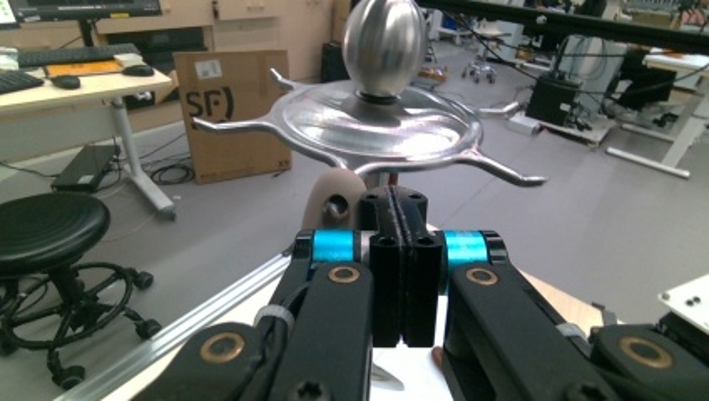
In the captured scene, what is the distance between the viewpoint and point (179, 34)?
2374mm

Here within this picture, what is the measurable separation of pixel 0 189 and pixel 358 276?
7.954 ft

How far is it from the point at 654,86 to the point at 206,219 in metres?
3.842

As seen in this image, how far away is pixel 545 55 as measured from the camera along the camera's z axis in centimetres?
428.8

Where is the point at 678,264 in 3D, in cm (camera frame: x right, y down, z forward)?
(148.1, 29.5, 165.0)

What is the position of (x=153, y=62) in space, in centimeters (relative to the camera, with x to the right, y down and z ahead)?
(-130.3, -89.1, 232.8)

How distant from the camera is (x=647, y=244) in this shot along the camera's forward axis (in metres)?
1.761

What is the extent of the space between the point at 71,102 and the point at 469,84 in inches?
136.51

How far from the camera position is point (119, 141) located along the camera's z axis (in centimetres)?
218.8

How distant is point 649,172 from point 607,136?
2.002 feet

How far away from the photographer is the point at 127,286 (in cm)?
116.1

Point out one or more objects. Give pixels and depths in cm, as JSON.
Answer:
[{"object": "black stool", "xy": [45, 234], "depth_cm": 91.0}]

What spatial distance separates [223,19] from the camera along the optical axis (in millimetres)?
2498

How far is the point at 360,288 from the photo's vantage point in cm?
6.9

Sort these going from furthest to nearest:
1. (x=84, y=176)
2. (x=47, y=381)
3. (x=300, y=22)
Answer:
(x=300, y=22), (x=84, y=176), (x=47, y=381)

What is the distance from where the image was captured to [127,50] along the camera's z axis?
1568mm

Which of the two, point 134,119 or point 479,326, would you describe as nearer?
point 479,326

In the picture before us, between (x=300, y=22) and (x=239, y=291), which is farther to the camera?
(x=300, y=22)
